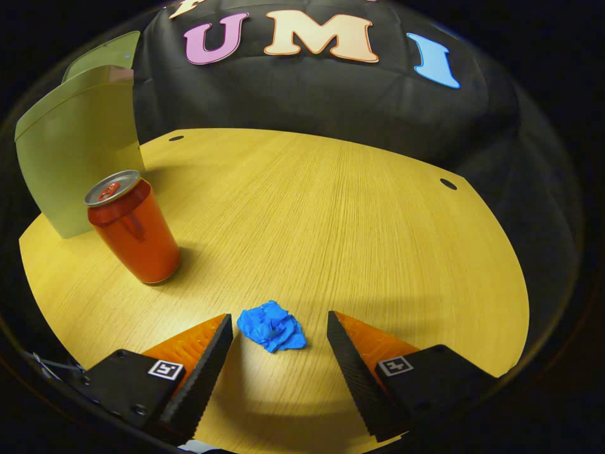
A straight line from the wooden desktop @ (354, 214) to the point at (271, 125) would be 52.7 cm long.
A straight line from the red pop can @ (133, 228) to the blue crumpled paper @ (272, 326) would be 12.9 cm long.
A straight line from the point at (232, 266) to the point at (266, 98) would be 63.5 cm long.
